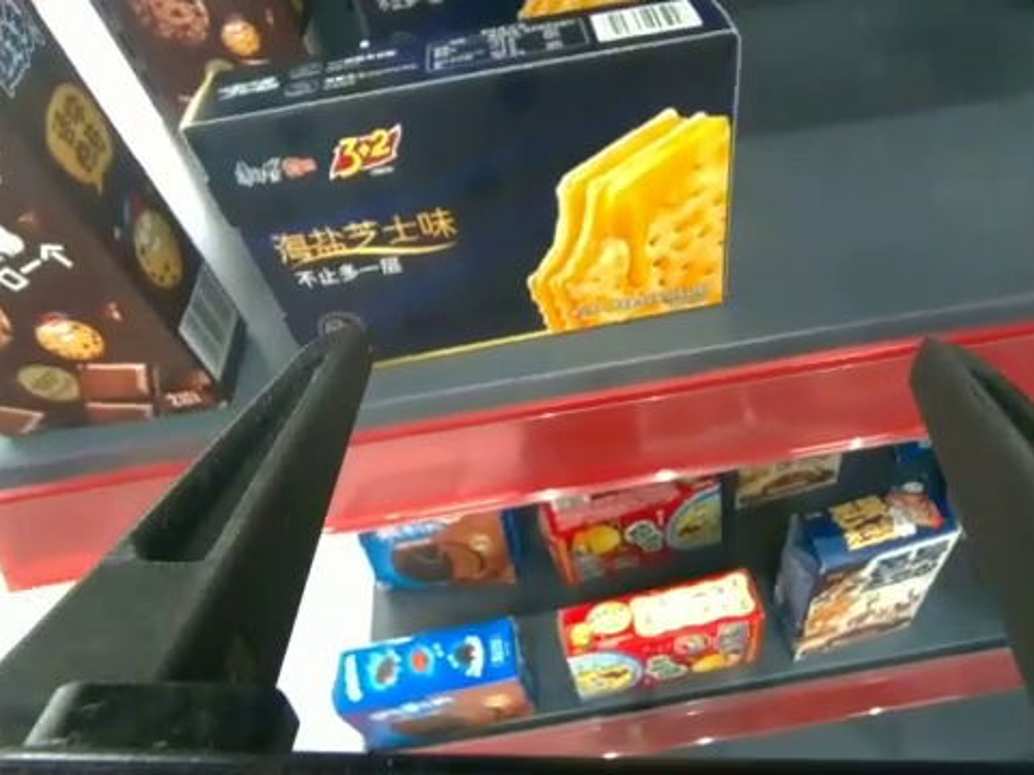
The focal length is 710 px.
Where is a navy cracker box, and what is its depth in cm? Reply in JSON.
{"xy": [470, 179], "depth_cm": 20.6}
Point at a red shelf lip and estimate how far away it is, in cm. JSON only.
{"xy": [821, 700], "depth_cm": 53.3}
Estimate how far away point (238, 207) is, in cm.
20.3
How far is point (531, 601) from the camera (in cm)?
58.5
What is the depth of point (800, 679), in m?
0.53
